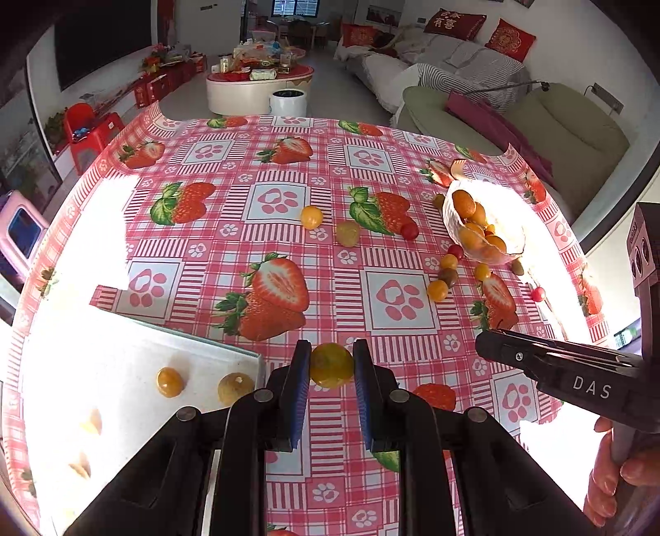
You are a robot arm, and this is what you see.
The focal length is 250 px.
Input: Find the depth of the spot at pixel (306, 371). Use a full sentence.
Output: Looking through the camera, the spot at pixel (306, 371) is about 10.1 cm away.
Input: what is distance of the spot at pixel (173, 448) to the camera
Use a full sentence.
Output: Seen from the camera, the spot at pixel (173, 448) lies at a depth of 4.7 cm.
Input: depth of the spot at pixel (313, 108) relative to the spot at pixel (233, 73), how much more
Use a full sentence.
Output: The distance from the camera to the spot at pixel (313, 108) exceeds that to the spot at pixel (233, 73) by 35.5 cm.
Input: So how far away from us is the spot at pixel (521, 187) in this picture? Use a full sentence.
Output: The range from the camera to the spot at pixel (521, 187) is 39.7 cm.
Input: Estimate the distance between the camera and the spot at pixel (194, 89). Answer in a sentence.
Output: The camera's distance to the spot at pixel (194, 89) comes out to 186.6 cm.
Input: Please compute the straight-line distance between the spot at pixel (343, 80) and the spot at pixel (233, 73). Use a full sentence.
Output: Measured in 3D, the distance from the spot at pixel (343, 80) to the spot at pixel (233, 73) is 135.8 cm.
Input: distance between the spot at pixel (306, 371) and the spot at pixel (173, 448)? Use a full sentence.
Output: The spot at pixel (306, 371) and the spot at pixel (173, 448) are 6.3 cm apart.
